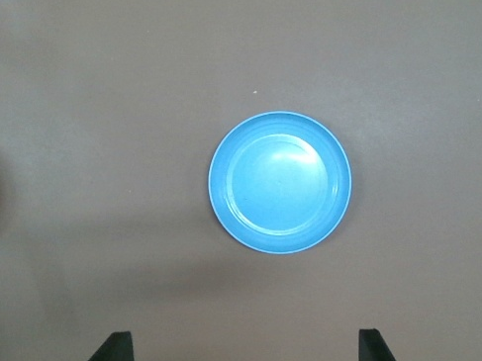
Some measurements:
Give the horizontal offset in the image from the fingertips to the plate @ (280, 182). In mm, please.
right 27

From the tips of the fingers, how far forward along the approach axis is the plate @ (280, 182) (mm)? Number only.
386

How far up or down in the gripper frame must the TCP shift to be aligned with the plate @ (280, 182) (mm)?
up 36

